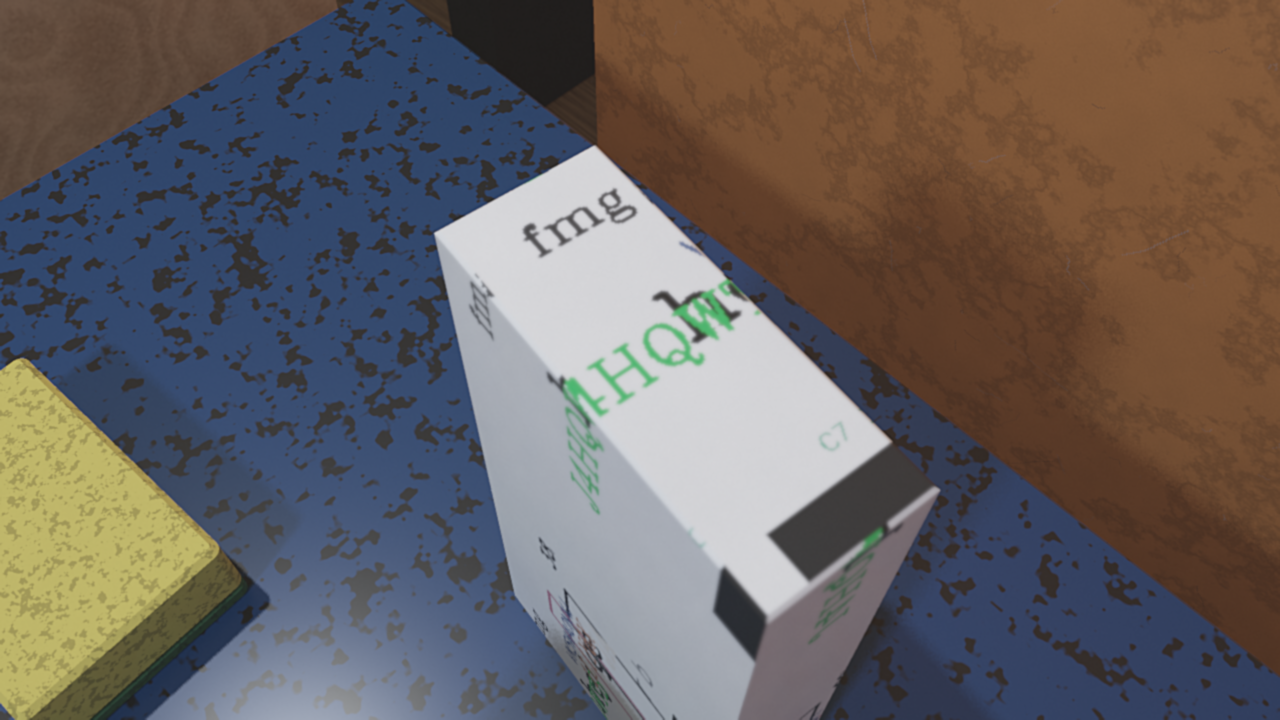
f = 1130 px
The segment joining the box at (667, 459) and point (15, 679) has a length of 233 mm.
From the camera's viewpoint, the farther of point (489, 700) and the box at (667, 459) is point (489, 700).
Between point (835, 38) and point (371, 257), the one more in the foreground is point (371, 257).
Point (377, 27) sits 508 mm from the camera.
Of point (1083, 444) and point (136, 523), the one in front from the camera's view is point (136, 523).
